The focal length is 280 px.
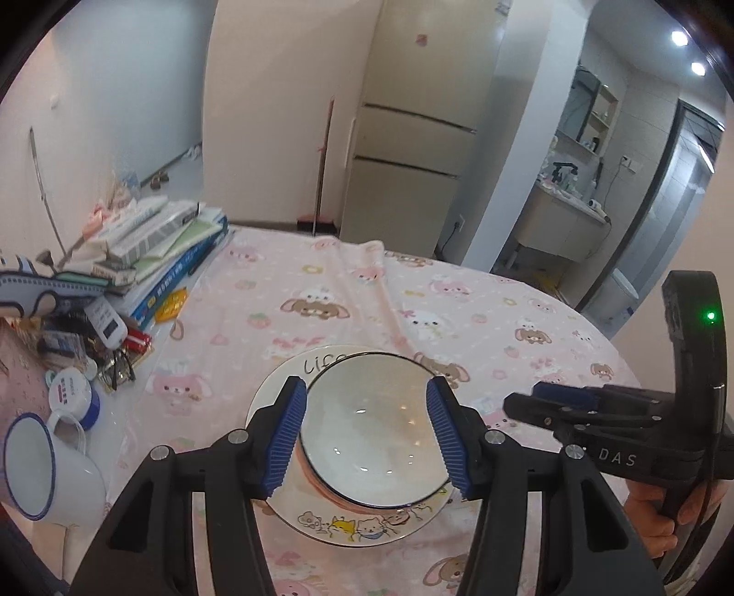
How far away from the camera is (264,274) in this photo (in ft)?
1.41

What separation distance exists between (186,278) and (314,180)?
138.6 cm

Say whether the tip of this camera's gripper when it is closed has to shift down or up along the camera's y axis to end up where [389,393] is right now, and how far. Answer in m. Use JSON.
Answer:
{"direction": "down", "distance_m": 0.031}

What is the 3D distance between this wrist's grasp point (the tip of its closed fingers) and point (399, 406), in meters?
0.10

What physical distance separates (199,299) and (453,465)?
0.40 meters

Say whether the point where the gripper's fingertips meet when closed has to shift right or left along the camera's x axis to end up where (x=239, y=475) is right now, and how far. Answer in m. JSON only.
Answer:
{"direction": "left", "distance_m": 0.035}

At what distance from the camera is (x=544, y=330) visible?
0.48 meters

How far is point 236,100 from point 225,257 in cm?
140.6

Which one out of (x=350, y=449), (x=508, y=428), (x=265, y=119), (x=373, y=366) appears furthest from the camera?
(x=265, y=119)

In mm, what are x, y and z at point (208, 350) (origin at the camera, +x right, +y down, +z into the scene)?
(-198, 51, 309)

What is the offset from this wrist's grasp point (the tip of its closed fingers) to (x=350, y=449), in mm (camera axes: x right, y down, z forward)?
(-11, 66, 54)

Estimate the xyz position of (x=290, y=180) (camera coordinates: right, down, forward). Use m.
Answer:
(-0.468, -0.790, 1.559)

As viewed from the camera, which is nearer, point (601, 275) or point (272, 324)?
point (272, 324)

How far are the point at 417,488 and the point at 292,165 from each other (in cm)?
172.1

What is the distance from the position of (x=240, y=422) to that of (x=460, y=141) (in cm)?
129.1

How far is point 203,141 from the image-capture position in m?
1.29

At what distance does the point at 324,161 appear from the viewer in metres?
1.29

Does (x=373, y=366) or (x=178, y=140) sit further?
(x=178, y=140)

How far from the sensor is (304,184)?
1585mm

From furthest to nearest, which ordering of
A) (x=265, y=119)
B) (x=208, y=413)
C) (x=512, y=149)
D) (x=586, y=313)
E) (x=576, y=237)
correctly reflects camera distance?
(x=586, y=313), (x=576, y=237), (x=265, y=119), (x=512, y=149), (x=208, y=413)

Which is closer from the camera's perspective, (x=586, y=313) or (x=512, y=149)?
(x=512, y=149)

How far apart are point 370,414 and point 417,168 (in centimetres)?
119.4

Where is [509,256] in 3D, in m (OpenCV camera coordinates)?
(1.180, -0.435, 2.090)

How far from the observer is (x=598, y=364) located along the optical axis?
444 millimetres

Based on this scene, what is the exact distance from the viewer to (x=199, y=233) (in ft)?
1.34

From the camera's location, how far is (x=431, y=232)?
1.39 metres

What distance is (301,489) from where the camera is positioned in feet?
0.67
